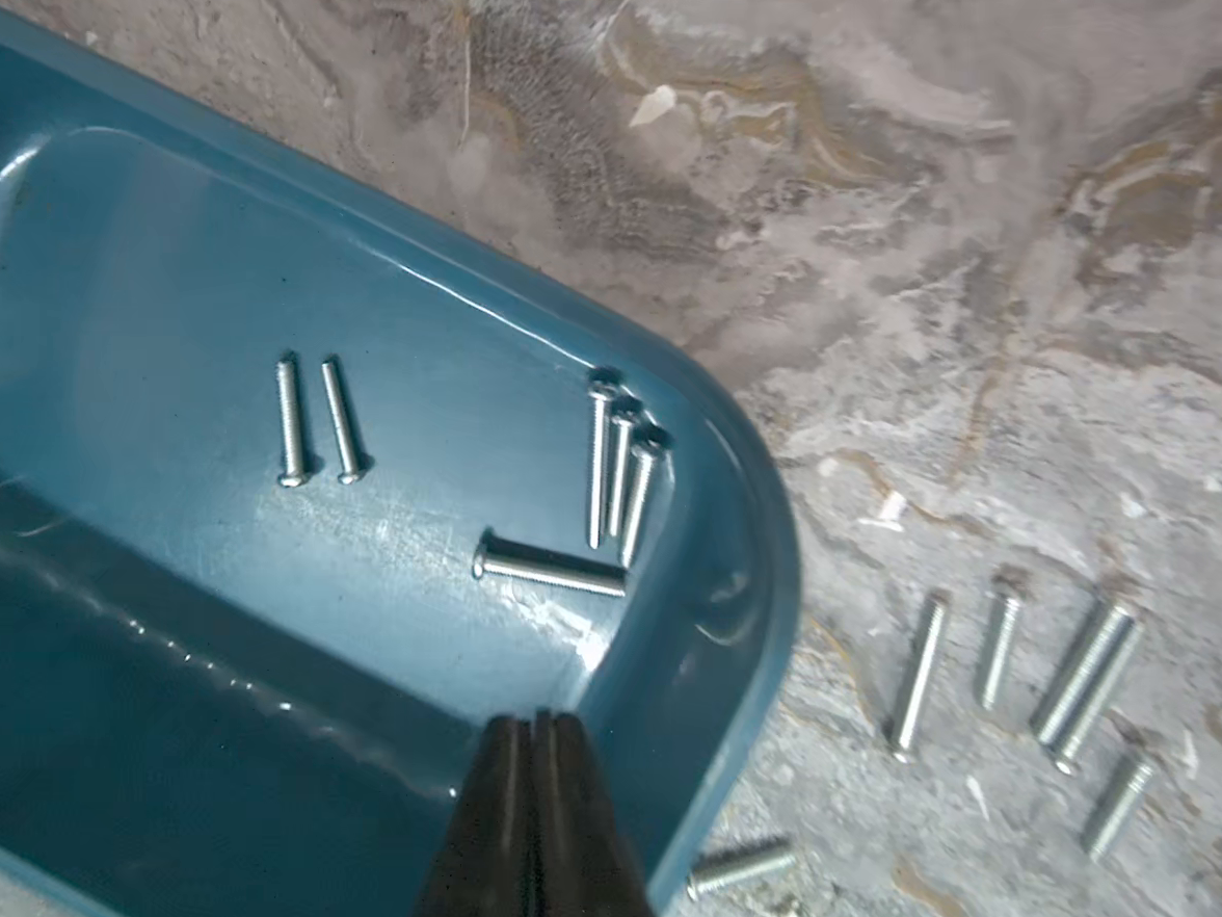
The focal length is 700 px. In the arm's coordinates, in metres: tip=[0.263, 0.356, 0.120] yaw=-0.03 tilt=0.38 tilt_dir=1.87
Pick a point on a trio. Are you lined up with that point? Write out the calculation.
Trio: pixel (618, 471)
Spot straight below the gripper: (594, 508)
Error right in the image ≈ 0.007 m
Error up in the image ≈ 0.010 m
Image right, in the arm's axes = (cos(yaw), sin(yaw)) = (cos(-0.03), sin(-0.03)) = (1.000, -0.030)
Image up, in the arm's axes = (-sin(yaw), cos(yaw)) = (0.030, 1.000)
Move = error right × image right + error up × image up = 0.007 × (1.000, -0.030) + 0.010 × (0.030, 1.000) = (0.007, 0.010) m
Goal = tip + move = (0.263, 0.356) + (0.007, 0.010) = (0.270, 0.366) m
Distance to move = √(0.007² + 0.010²) = 0.012 m
Lined up (within 0.02 m)? 0.012 < 0.02, so yes
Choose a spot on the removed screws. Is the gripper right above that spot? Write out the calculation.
Removed screws: pixel (1081, 686)
Spot straight below the gripper: (594, 508)
Error right in the image ≈ 0.130 m
Error up in the image ≈ -0.040 m
Image right, in the arm's axes = (cos(yaw), sin(yaw)) = (cos(-0.03), sin(-0.03)) = (1.000, -0.030)
Image up, in the arm's axes = (-sin(yaw), cos(yaw)) = (0.030, 1.000)
Move = error right × image right + error up × image up = 0.130 × (1.000, -0.030) + (-0.040) × (0.030, 1.000) = (0.129, -0.044) m
Goal = tip + move = (0.263, 0.356) + (0.129, -0.044) = (0.392, 0.312) m
Distance to move = √(0.129² + (-0.044)²) = 0.136 m
Lined up (within 0.02 m)? 0.136 ≥ 0.02, so no
